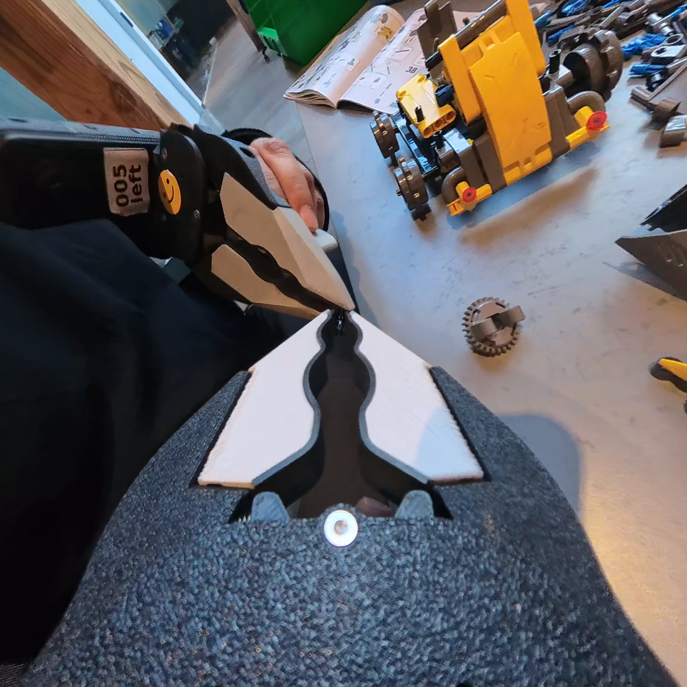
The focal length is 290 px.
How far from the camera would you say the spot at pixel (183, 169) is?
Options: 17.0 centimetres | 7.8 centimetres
17.0 centimetres

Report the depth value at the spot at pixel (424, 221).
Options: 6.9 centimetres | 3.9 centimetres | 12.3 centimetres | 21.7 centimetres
21.7 centimetres

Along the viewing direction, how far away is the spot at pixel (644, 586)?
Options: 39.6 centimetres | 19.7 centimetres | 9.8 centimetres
9.8 centimetres

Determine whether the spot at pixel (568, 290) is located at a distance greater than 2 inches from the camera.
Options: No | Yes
Yes

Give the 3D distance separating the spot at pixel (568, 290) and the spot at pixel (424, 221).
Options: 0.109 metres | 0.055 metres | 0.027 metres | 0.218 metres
0.109 metres

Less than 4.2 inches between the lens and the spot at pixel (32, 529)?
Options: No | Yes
No

